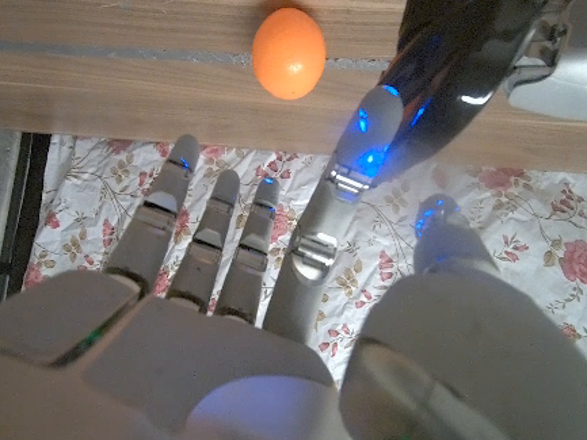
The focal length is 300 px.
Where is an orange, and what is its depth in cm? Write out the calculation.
Position in the image: (289, 52)
Edge pixels: (252, 54), (324, 54)
Span in pixels = 324 - 252 = 72 px
Real span ~ 6.9 cm
Distance from the camera = focal length * real span / span in pixels = 300 * 6.9 / 72 = 28.8 cm
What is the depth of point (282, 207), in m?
0.610
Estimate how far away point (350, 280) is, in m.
0.580
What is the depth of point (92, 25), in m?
0.341
